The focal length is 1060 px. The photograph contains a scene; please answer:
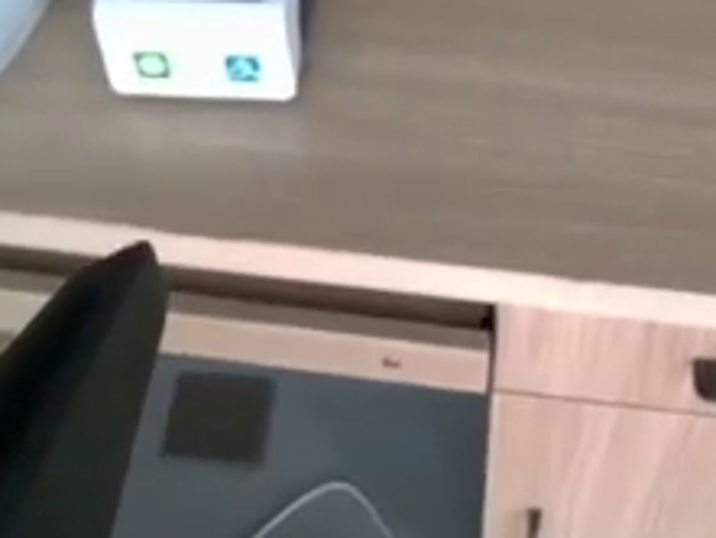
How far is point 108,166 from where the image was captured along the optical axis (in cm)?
52.4

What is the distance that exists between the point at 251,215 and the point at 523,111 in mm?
146

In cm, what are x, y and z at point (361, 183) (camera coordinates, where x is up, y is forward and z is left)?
(4.1, 51.2, -0.4)

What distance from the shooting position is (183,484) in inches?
44.06

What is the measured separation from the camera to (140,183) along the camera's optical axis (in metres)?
0.519

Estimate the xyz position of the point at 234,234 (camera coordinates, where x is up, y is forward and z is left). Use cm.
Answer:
(1.5, 49.9, 5.4)

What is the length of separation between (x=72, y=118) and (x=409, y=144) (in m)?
0.165

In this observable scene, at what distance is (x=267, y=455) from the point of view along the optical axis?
1.126 meters

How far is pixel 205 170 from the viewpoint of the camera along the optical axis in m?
0.520

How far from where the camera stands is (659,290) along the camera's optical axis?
18.70 inches

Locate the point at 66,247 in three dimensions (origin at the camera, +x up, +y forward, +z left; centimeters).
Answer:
(0.9, 52.1, 13.5)

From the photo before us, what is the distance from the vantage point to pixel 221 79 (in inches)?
21.03

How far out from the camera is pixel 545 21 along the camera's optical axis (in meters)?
0.563

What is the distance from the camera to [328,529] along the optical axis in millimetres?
1126
